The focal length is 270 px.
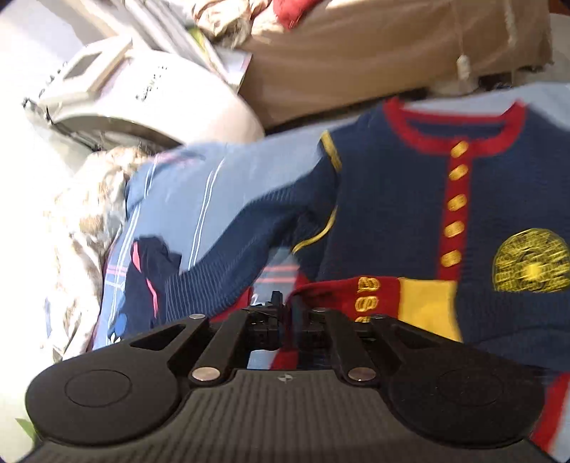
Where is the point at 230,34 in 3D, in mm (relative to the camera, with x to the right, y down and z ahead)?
(-215, -737, 741)

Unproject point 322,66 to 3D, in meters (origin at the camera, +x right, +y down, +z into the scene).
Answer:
(0.121, -0.621, 0.821)

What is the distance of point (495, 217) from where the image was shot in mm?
160

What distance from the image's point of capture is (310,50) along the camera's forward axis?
76.1 cm

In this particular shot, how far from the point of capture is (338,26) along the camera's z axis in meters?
0.64

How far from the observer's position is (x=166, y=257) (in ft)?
1.20

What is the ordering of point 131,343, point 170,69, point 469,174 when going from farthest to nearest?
point 170,69 > point 469,174 > point 131,343

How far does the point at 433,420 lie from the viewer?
0.123ft

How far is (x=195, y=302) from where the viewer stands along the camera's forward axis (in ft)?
0.99

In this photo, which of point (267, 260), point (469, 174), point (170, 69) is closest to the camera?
point (469, 174)

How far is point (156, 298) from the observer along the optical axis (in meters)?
0.34

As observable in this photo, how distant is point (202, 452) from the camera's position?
33 millimetres

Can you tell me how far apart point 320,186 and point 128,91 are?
0.71m

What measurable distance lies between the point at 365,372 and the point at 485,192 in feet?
0.63

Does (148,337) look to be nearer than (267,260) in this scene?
Yes

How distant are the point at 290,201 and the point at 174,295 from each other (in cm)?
20.1

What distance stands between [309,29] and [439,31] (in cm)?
43.6

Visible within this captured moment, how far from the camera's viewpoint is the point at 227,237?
309 millimetres

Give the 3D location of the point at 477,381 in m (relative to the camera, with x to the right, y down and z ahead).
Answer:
(0.046, 0.035, 0.045)

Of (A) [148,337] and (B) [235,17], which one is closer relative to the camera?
(A) [148,337]

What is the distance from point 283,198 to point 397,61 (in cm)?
82.0

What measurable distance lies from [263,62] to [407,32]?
21.11 inches

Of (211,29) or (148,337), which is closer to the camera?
(148,337)
